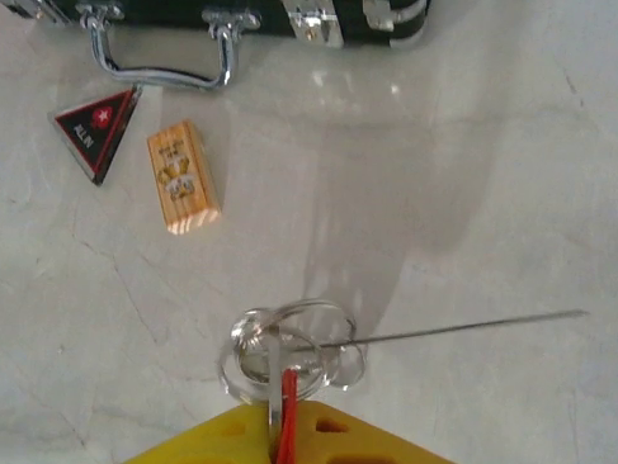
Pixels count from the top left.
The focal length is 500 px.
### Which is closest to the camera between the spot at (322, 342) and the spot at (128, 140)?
The spot at (322, 342).

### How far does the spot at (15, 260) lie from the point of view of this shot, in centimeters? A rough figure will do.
30 centimetres.

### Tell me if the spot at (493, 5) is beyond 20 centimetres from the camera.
Yes.

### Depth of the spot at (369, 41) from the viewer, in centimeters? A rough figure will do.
27 centimetres.

